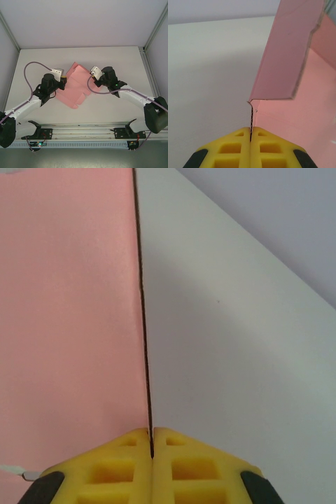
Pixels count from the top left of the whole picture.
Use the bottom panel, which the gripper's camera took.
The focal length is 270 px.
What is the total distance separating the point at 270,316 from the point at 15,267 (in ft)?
1.064

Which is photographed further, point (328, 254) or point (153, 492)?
point (328, 254)

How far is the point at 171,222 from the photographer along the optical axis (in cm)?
40.8

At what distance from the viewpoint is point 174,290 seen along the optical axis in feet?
1.109

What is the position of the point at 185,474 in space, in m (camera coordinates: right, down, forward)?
(0.005, 0.037, 0.073)

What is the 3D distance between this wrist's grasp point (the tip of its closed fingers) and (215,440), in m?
0.181

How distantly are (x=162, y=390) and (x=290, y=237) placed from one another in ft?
1.147

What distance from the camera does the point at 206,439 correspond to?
254mm

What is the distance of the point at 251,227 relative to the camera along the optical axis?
0.483m

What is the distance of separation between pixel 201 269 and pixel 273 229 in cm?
18.1

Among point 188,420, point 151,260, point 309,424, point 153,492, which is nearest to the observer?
point 153,492

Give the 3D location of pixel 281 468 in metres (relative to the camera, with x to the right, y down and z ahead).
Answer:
(0.107, 0.126, 0.264)

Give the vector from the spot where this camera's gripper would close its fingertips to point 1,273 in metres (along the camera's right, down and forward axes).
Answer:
(-0.072, -0.064, 0.028)

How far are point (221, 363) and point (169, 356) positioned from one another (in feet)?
0.197

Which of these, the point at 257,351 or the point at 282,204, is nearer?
the point at 257,351

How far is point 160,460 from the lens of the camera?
6.9 cm

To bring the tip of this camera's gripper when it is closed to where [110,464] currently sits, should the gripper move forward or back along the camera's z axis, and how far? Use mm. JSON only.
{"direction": "back", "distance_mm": 23}

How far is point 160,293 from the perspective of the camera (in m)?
0.328

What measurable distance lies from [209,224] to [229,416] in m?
0.303

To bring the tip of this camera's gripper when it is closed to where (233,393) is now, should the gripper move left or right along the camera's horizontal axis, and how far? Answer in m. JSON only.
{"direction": "right", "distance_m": 0.073}

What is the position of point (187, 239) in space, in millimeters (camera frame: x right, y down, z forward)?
(28, -141, 399)

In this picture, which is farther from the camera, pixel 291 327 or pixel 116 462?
pixel 291 327

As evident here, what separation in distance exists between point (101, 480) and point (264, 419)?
0.251 meters

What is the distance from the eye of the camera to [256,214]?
47.2 cm

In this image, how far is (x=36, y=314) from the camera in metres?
0.120

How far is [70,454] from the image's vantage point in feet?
0.387

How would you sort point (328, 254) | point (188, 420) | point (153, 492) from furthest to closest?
point (328, 254) > point (188, 420) > point (153, 492)
